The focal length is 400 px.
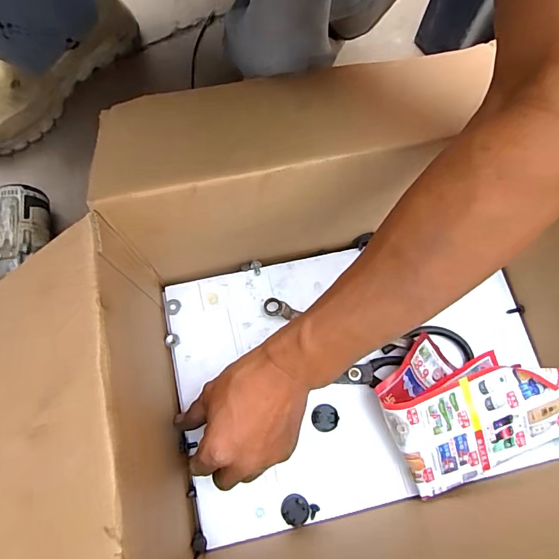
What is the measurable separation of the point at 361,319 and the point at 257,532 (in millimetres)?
245

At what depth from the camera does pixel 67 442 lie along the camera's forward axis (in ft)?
0.809

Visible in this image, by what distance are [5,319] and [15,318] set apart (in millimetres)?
12

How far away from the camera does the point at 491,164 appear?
0.713 feet

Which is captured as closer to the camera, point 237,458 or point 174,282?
point 237,458

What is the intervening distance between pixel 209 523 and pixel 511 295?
396 millimetres

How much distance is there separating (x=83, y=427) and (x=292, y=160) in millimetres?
220

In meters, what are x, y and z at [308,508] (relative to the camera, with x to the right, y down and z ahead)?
(0.028, 0.218, 0.376)

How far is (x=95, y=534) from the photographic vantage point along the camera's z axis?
0.732 ft

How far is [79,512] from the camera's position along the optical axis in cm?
23.2

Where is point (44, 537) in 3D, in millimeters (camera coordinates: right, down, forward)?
(-146, 160, 244)

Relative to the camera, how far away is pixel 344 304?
285mm

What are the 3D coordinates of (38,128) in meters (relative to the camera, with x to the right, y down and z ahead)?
(-0.312, -0.195, 0.522)

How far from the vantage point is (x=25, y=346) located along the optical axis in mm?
283

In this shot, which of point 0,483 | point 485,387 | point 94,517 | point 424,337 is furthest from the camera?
point 424,337

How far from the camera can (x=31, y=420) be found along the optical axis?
0.872 feet

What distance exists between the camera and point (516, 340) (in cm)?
44.8

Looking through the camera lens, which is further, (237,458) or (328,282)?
(328,282)

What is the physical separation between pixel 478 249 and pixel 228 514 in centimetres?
32.4

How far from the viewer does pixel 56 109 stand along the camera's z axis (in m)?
0.531

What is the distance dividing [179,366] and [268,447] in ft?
0.470

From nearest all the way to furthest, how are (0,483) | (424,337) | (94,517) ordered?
(94,517), (0,483), (424,337)

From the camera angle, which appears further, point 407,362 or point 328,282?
point 328,282
